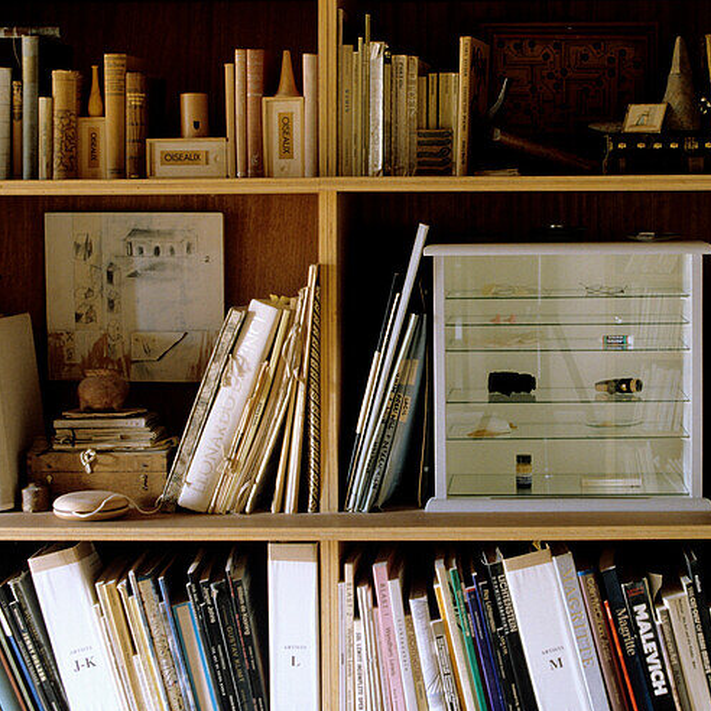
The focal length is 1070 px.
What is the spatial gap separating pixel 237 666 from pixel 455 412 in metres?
0.53

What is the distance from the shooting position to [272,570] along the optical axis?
1.80 m

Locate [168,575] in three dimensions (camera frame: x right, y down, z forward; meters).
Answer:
(-0.29, 0.35, 1.87)

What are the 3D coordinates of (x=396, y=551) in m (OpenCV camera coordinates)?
(0.08, 0.32, 1.88)

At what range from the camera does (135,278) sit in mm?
2012

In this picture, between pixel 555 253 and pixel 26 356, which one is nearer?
pixel 555 253

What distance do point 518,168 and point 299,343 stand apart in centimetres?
45

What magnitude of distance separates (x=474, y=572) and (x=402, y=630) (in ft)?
0.46

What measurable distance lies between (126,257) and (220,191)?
397 mm

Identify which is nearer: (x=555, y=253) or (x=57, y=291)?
(x=555, y=253)

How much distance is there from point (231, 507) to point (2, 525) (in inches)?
13.7

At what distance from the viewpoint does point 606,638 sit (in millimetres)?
1730

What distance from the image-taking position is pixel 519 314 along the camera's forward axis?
1722 millimetres

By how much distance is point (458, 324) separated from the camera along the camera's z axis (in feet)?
5.65

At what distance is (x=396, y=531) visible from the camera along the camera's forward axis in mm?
1710

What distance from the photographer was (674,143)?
63.8 inches

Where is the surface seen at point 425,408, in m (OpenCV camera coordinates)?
(0.12, 0.08, 1.78)

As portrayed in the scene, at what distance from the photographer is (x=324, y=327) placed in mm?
1723

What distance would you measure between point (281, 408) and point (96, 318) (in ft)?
1.48

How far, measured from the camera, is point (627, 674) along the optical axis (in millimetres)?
1732
